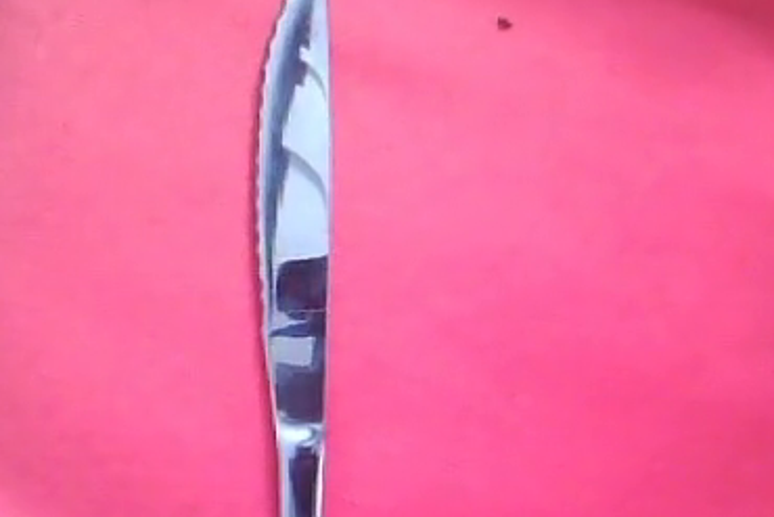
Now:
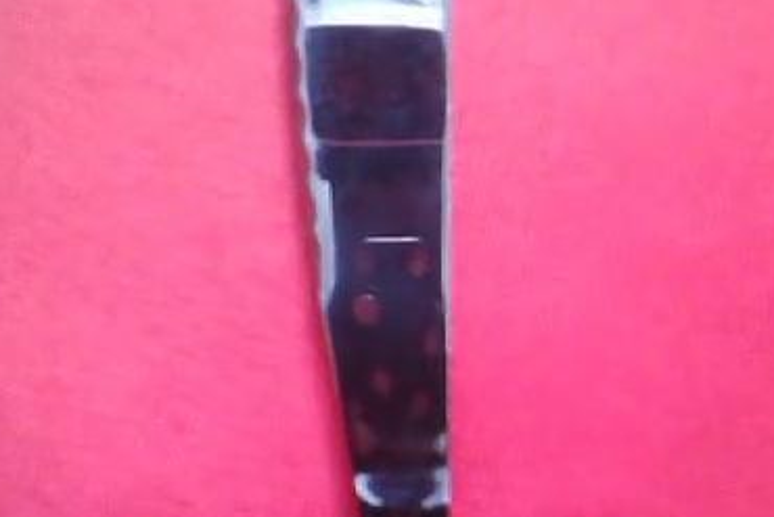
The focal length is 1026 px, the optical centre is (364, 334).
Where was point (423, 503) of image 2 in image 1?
[310, 448]
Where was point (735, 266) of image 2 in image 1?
[473, 332]
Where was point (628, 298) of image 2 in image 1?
[420, 345]
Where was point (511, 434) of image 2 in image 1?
[360, 415]
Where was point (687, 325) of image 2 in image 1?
[450, 361]
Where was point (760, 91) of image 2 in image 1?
[482, 246]
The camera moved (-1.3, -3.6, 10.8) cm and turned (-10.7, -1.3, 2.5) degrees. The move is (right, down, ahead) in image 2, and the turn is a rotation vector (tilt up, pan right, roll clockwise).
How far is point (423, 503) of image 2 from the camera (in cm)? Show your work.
In image 1: (310, 448)
Lens distortion: small
Without the rotation = (310, 448) rotated by (10.7, 1.3, -2.5) degrees = (334, 258)
Parallax in y = 258 - 503 = -245 px
Pixels from centre = 258 - 334 = -76 px
Depth = (focal length * move down - pixels from centre * move ahead) / parallax = (1026 * (-3.6) - (-76) * 10.8) / (-245) = (-3693.6 - (-820.8)) / (-245) = -2872.8 / (-245) = 11.7 cm
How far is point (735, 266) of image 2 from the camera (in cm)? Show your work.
In image 1: (473, 332)
Lens distortion: small
Without the rotation = (473, 332) rotated by (10.7, 1.3, -2.5) degrees = (494, 132)
Parallax in x = 494 - 735 = -241 px
Pixels from centre = 494 - 364 = 130 px
Depth = (focal length * move right - pixels from centre * move ahead) / parallax = (1026 * (-1.3) - 130 * 10.8) / (-241) = (-1333.8 - 1404) / (-241) = -2737.8 / (-241) = 11.4 cm
